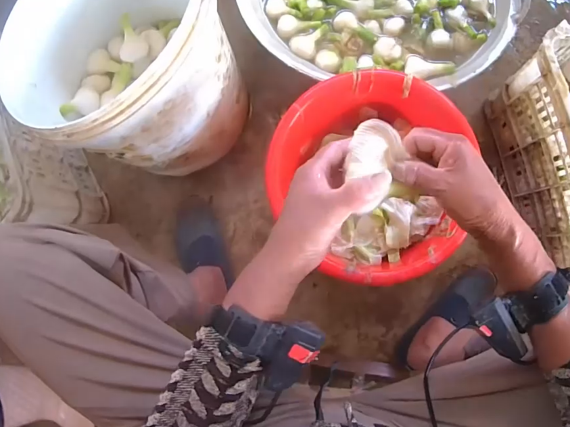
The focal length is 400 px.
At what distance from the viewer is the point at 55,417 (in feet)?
2.25

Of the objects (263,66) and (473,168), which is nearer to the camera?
(473,168)

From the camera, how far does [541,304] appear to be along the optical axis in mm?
285

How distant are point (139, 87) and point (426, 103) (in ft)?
1.23

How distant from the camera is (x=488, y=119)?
0.72 m

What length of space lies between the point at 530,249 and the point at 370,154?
165mm

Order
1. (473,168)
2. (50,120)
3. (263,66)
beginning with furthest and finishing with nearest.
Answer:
(263,66), (50,120), (473,168)

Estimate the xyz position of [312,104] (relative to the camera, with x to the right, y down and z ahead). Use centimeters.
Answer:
(3.6, -14.8, 53.5)

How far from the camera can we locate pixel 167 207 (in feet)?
2.54

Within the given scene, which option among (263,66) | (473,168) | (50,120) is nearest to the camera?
(473,168)

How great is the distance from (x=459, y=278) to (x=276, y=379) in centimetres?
45.8

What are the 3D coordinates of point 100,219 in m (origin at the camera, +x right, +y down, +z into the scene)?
(-0.386, 0.014, 0.778)

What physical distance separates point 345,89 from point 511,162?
38.9 cm

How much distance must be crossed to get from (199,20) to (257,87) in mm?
401

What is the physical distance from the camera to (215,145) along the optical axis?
2.227ft

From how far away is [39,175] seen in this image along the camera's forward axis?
604mm

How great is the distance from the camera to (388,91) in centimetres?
53.3

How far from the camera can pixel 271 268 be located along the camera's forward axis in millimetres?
340

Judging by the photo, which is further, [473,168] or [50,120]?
[50,120]

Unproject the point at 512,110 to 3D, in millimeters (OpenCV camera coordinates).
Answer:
(400, -185, 618)

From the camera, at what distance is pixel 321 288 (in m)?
0.74

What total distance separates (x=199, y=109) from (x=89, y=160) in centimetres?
41.9
